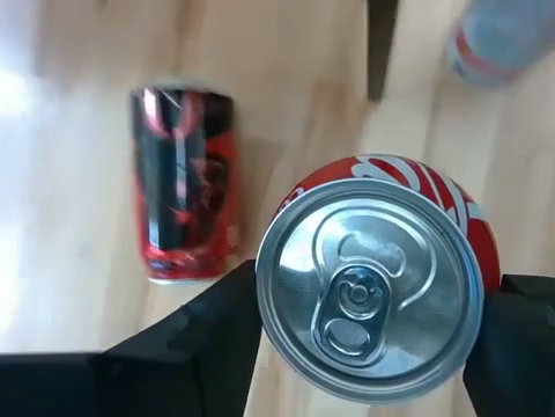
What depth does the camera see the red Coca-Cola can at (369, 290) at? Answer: about 3.2 in
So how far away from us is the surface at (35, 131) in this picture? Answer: about 12.2 in
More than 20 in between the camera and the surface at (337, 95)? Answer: no
